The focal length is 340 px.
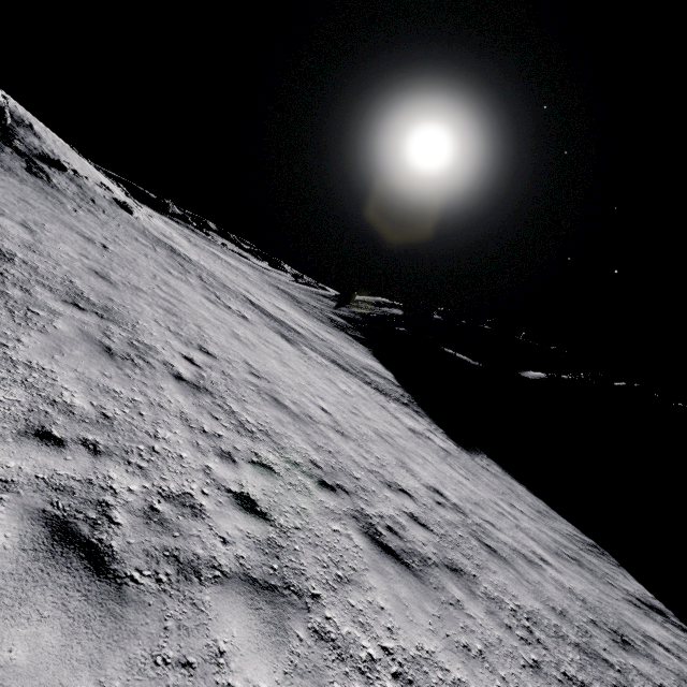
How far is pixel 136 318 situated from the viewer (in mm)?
7902

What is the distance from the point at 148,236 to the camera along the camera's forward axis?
20219 mm

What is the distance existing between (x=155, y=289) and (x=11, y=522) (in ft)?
31.6

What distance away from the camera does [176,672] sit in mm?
2410

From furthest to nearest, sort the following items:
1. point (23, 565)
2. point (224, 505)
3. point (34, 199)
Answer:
point (34, 199)
point (224, 505)
point (23, 565)

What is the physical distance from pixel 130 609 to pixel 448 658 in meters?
3.69

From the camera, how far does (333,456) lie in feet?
24.7

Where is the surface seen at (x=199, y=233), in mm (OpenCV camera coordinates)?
(-28975, -22082, 68938)

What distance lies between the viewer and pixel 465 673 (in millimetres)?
4059

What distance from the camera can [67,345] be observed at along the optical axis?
525cm

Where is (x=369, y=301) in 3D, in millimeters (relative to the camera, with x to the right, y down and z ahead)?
(5465, -8810, 71375)

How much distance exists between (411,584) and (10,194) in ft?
49.8

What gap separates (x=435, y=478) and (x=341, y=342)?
799 inches

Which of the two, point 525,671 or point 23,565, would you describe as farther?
point 525,671

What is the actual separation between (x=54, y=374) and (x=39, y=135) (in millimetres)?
25648

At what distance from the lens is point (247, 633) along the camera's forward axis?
9.68 feet

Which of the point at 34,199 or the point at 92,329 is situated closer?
the point at 92,329

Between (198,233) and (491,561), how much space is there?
73.2 m

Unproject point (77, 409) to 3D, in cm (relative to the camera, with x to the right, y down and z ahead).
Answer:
(-321, 80, 415)

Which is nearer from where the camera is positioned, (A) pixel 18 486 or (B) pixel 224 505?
(A) pixel 18 486

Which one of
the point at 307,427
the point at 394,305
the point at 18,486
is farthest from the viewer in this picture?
the point at 394,305

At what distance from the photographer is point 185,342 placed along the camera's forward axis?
834 cm

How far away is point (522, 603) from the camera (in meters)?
6.55
